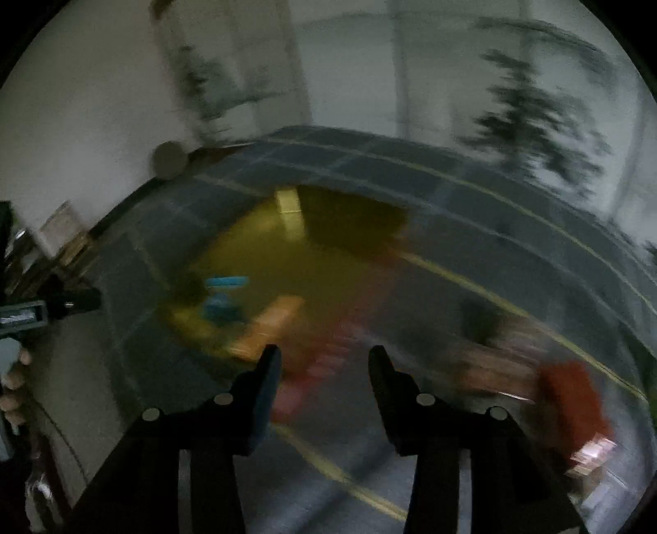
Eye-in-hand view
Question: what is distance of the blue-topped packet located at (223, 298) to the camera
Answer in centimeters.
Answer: about 25.0 cm

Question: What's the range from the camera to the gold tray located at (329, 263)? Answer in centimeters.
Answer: about 28.6 cm

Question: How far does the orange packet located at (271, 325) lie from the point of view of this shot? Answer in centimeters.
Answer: about 20.7 cm

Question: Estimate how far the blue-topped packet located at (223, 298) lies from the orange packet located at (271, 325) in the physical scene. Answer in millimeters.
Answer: about 77 mm

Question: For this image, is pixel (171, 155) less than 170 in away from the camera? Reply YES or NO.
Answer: YES

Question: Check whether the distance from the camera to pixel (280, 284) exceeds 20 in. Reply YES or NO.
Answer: NO

